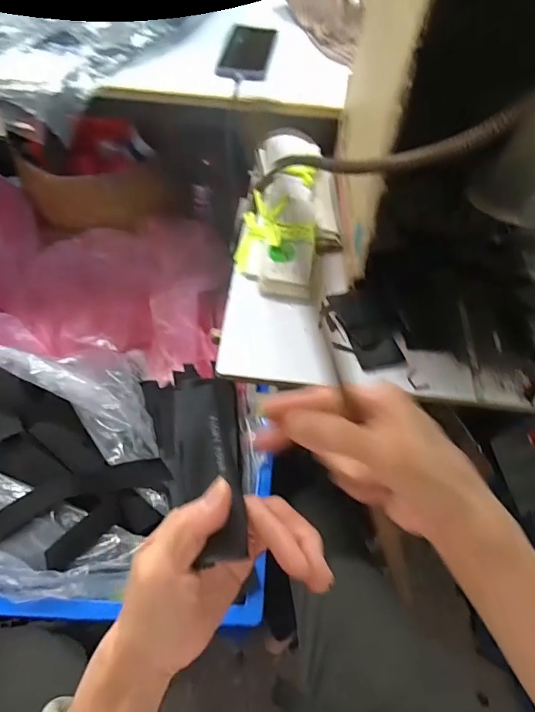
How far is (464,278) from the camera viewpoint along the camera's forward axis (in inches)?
21.42

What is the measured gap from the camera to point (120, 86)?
0.63 meters

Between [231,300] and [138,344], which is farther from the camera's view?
[138,344]

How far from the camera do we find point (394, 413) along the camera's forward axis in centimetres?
27.1

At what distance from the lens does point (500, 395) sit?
1.567 feet

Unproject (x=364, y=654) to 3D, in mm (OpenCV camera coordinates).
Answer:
(108, 333, 511)

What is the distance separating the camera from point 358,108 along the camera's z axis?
0.57 meters

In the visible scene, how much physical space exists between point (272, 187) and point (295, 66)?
247 mm

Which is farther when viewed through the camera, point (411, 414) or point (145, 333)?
point (145, 333)

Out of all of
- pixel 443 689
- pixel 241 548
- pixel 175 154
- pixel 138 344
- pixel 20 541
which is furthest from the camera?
pixel 138 344

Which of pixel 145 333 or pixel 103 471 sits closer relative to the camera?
pixel 103 471

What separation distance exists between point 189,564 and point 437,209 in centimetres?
49.6

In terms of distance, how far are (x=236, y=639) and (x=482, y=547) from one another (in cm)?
83.0

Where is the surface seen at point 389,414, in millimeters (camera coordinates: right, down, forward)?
(72, 35, 271)

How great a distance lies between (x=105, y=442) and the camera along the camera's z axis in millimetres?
723

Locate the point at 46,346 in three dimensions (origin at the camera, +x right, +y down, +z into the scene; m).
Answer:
(-0.423, -0.018, 0.876)

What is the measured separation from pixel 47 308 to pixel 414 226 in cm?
67.8

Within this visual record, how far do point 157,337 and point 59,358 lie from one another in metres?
0.20

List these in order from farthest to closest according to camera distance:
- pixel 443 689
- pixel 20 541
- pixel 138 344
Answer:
pixel 138 344 > pixel 20 541 > pixel 443 689

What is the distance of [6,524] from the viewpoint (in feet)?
2.13

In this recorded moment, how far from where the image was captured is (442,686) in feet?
1.61

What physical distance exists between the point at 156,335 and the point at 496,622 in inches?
27.73

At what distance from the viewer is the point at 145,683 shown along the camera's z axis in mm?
249
